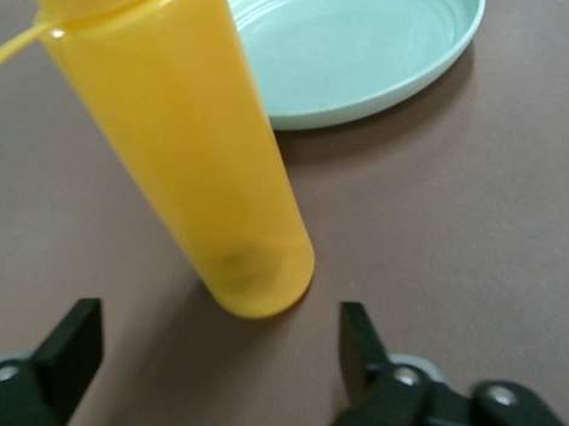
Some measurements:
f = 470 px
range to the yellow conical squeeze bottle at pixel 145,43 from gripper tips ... 10.3cm
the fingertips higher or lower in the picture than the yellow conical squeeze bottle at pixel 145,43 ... lower
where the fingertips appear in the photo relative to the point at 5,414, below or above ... above
